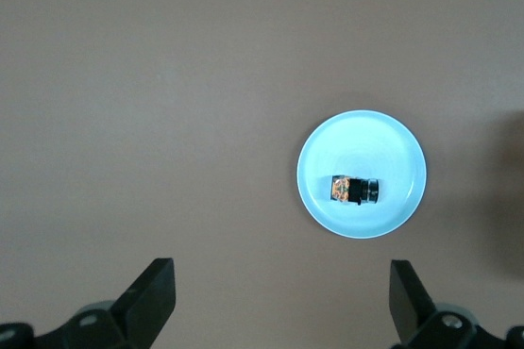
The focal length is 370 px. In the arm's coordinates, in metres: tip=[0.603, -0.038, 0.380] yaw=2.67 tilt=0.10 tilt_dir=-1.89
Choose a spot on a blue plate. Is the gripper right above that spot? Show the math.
Blue plate: at (363, 144)
Where the gripper would land: (303, 188)
Gap right in the picture ≈ 0.091 m
Gap up in the picture ≈ 0.061 m
Picture right, in the arm's axes = (cos(yaw), sin(yaw)) = (cos(2.67), sin(2.67)) = (-0.891, 0.454)
Picture up, in the arm's axes = (-sin(yaw), cos(yaw)) = (-0.454, -0.891)
Move = gap right * picture right + gap up * picture up = 0.091 * (-0.891, 0.454) + 0.061 * (-0.454, -0.891) = (-0.109, -0.013) m
New position = tip + move = (0.603, -0.038) + (-0.109, -0.013) = (0.494, -0.051) m
Distance to move = sqrt((-0.109)^2 + (-0.013)^2) = 0.110 m
Lined up (within 0.02 m)? 0.110 >= 0.02, so no
